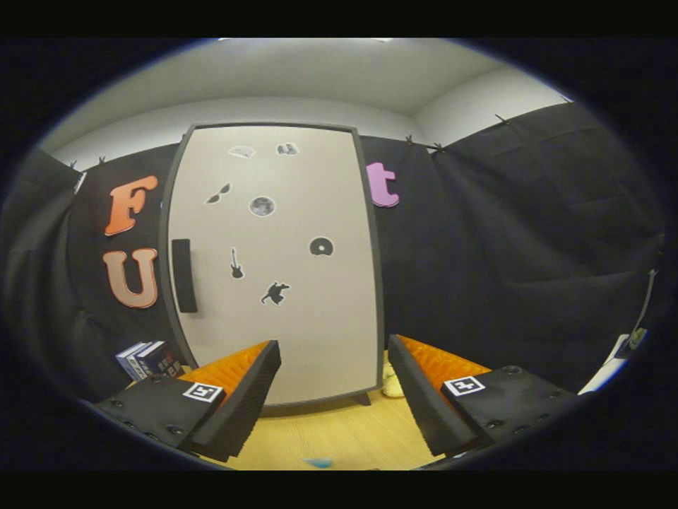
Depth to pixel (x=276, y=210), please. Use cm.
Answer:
Around 38.6 centimetres.
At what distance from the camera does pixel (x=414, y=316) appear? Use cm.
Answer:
The depth is 106.9 centimetres.
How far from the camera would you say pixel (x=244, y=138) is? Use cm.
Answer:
About 37.3 centimetres.
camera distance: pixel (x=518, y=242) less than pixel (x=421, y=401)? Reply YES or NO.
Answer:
NO
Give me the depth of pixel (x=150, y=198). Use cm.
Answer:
Pixel (x=150, y=198) sits about 74.3 centimetres away.
